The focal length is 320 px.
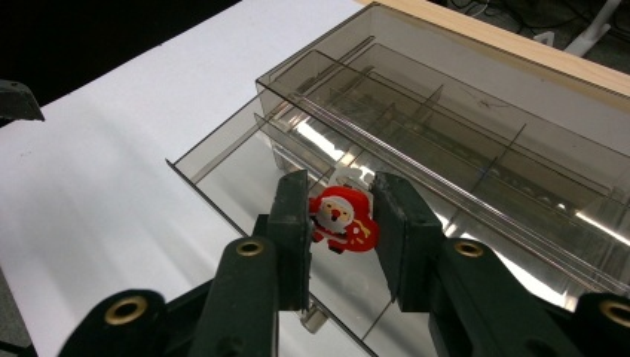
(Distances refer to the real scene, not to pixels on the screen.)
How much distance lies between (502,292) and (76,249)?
1.063 ft

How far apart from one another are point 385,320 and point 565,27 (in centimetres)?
175.7

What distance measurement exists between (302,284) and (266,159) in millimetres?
247

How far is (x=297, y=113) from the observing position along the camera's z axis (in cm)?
21.9

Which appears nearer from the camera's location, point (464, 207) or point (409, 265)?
point (409, 265)

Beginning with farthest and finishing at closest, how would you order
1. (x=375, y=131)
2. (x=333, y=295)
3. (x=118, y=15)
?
(x=118, y=15)
(x=333, y=295)
(x=375, y=131)

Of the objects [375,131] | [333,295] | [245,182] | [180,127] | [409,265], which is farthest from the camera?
[180,127]

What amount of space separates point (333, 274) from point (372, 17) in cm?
21.6

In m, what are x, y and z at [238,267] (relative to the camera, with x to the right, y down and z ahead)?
(-0.015, 0.018, 0.064)

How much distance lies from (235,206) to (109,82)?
259 millimetres

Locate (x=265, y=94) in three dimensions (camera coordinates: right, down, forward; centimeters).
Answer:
(-3.4, -5.7, 22.0)

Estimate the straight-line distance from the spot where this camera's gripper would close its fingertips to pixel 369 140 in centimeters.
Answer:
8.2

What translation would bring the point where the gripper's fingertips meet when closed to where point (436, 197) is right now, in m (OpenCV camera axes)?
(0.057, 0.004, 0.063)

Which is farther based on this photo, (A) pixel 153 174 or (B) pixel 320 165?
(A) pixel 153 174

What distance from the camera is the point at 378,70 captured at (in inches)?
11.84

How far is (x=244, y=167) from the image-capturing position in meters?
0.312

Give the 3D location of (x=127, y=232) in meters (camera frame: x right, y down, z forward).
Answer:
(-0.163, 0.048, 0.280)

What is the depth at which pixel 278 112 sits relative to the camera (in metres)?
0.223

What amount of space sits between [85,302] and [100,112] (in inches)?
8.72

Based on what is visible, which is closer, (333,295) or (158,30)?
(333,295)

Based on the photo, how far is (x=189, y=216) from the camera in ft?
0.938

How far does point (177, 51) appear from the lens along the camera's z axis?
426 millimetres

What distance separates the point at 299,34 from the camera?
429 mm

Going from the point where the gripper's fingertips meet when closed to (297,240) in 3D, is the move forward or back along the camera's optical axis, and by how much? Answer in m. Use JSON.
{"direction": "back", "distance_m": 0.039}

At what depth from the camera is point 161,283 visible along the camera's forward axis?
253 mm

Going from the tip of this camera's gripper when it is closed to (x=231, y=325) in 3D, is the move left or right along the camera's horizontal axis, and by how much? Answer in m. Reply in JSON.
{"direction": "left", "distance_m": 0.022}

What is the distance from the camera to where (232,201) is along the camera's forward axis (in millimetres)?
291
